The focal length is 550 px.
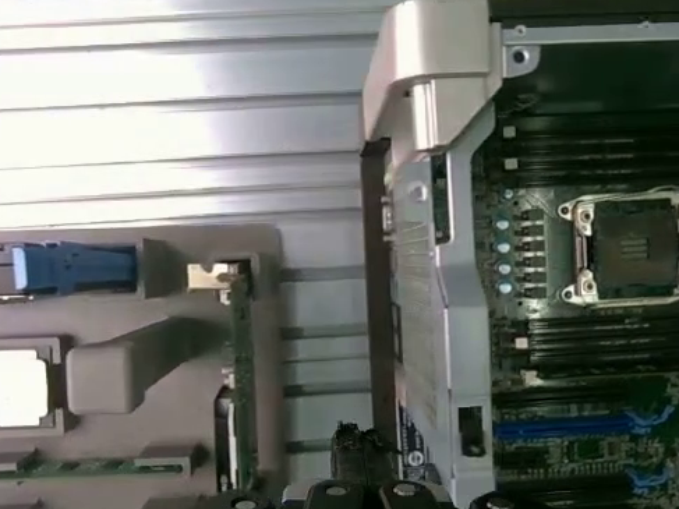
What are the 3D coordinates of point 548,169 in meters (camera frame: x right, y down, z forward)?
(0.138, -0.056, 0.365)

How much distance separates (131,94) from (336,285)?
0.191m

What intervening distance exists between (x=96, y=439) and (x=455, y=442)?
0.265 metres

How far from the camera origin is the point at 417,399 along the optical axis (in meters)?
0.284

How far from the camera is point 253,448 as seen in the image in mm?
326

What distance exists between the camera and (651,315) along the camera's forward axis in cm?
36.6

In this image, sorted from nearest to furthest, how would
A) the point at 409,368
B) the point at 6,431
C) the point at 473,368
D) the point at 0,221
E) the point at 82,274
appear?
1. the point at 473,368
2. the point at 82,274
3. the point at 409,368
4. the point at 6,431
5. the point at 0,221

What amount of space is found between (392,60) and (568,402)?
0.854 ft

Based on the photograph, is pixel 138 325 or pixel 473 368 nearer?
pixel 473 368

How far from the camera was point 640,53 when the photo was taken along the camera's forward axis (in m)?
0.239

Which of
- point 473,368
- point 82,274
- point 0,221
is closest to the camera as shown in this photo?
point 473,368

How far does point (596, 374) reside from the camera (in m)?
0.364

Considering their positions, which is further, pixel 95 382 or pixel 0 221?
pixel 0 221

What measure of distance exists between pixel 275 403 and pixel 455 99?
0.793 feet

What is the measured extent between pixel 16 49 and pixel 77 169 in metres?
0.090

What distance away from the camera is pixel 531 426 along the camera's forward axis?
362 millimetres

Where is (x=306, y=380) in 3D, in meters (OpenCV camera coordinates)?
(-0.023, 0.087, 0.378)

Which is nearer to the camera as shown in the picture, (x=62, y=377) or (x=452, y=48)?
(x=452, y=48)

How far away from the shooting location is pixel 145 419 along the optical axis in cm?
36.7

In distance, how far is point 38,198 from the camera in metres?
0.375

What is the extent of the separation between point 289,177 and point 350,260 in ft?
0.231

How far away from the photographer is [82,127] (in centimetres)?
37.6

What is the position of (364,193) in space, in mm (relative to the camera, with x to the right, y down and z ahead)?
(16, -40, 365)
